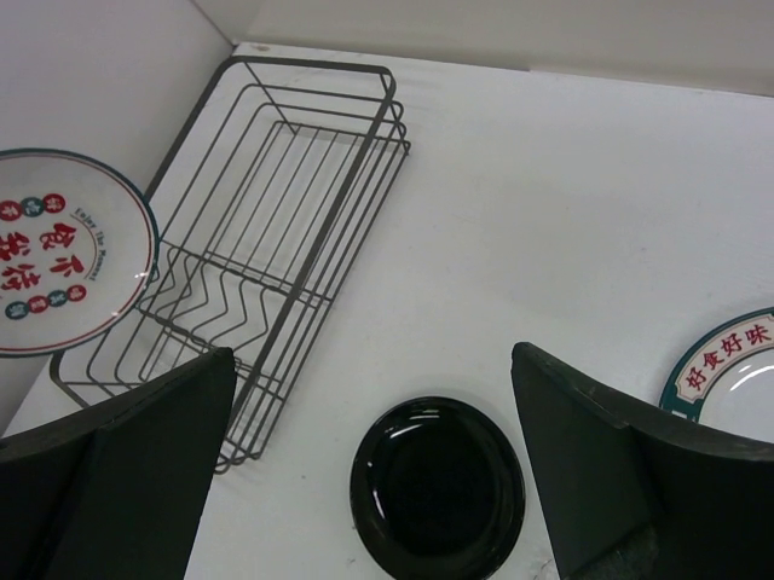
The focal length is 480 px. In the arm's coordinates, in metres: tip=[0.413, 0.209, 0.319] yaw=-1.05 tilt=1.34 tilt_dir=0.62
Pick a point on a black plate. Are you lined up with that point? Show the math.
Black plate: at (437, 486)
Where the gripper would land, going straight down: (520, 456)
Error right in the picture ≈ -0.069 m
Error up in the picture ≈ -0.020 m
Picture right, in the arm's axes = (cos(yaw), sin(yaw)) = (cos(-1.05), sin(-1.05)) = (0.498, -0.867)
Picture up, in the arm's axes = (-sin(yaw), cos(yaw)) = (0.867, 0.498)
Move = error right × picture right + error up × picture up = -0.069 × (0.498, -0.867) + (-0.020) × (0.867, 0.498) = (-0.052, 0.050) m
Goal = tip + move = (0.413, 0.209) + (-0.052, 0.050) = (0.361, 0.259) m
Length of the move = √((-0.052)² + 0.050²) = 0.072 m
Lined up (within 0.02 m)? 0.072 ≥ 0.02, so no
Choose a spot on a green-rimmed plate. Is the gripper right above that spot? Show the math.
Green-rimmed plate: at (718, 387)
Where the gripper would land, going straight down: (520, 456)
Error right in the picture ≈ 0.150 m
Error up in the picture ≈ 0.041 m
Picture right, in the arm's axes = (cos(yaw), sin(yaw)) = (cos(-1.05), sin(-1.05)) = (0.498, -0.867)
Picture up, in the arm's axes = (-sin(yaw), cos(yaw)) = (0.867, 0.498)
Move = error right × picture right + error up × picture up = 0.150 × (0.498, -0.867) + 0.041 × (0.867, 0.498) = (0.110, -0.110) m
Goal = tip + move = (0.413, 0.209) + (0.110, -0.110) = (0.523, 0.099) m
Length of the move = √(0.110² + (-0.110)²) = 0.156 m
Lined up (within 0.02 m)? 0.156 ≥ 0.02, so no
